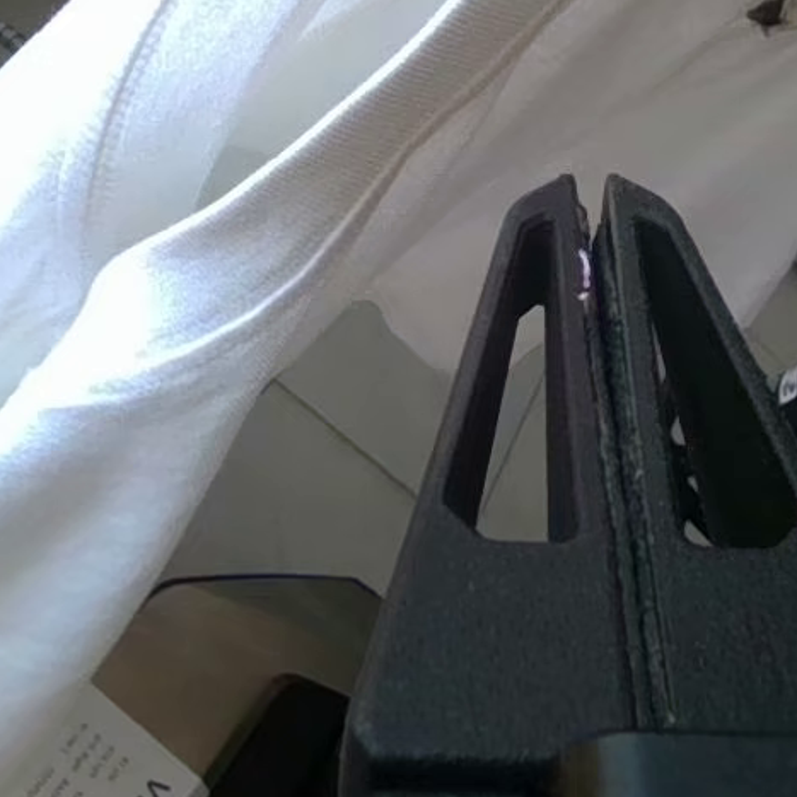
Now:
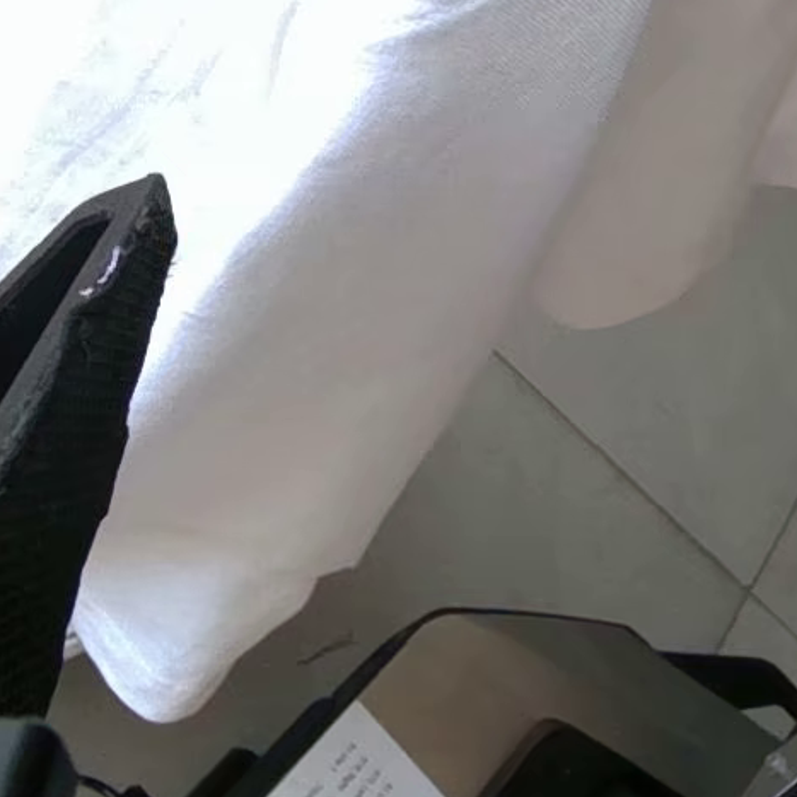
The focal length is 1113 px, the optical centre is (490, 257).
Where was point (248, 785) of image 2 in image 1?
out of view
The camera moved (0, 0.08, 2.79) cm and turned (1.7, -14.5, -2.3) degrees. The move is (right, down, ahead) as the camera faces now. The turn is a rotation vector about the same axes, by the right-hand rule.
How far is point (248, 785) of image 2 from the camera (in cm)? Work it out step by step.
Same point in image 1: out of view, so can't triangulate
Depth ≈ 60.7 cm
